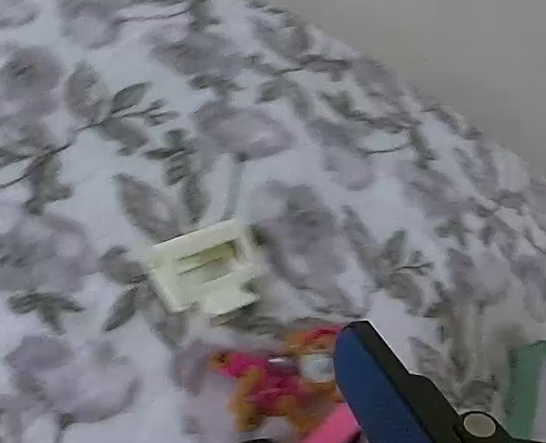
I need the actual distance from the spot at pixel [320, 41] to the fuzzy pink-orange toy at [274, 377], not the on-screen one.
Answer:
About 29.3 cm.
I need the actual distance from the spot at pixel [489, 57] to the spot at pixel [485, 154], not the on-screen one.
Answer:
About 9.4 cm.
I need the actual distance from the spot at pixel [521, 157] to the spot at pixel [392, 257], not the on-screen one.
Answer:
About 27.6 cm.
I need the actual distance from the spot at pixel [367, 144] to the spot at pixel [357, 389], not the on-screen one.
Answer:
About 28.1 cm.
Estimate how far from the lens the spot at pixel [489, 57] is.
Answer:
41.6 cm or so.
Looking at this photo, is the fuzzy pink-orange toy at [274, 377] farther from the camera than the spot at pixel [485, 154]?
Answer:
No.
